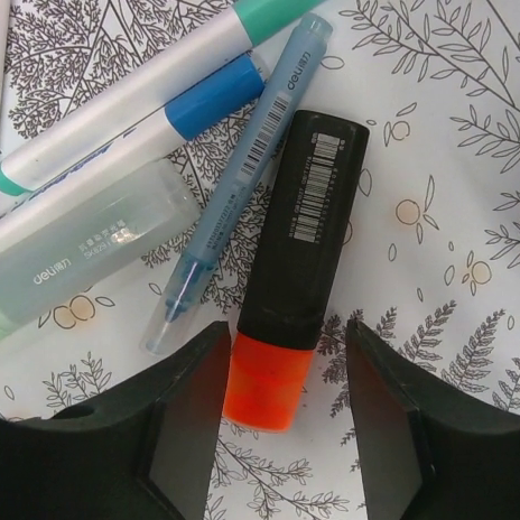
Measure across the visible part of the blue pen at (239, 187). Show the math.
Physical size ≈ 1.1 cm
Endpoints: (220, 178), (252, 193)
Size in pixels = √((252 - 220)² + (193 - 178)²) = 35 px
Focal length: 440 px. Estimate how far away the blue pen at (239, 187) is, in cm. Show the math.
Depth = focal length × physical size / size in pixels = 440 × 1.1 / 35 = 13.8 cm
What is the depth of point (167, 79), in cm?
13.4
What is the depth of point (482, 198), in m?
0.146
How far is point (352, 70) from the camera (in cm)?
13.7
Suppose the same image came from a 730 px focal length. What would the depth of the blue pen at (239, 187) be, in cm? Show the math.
Depth = focal length × physical size / size in pixels = 730 × 1.1 / 35 = 22.9 cm
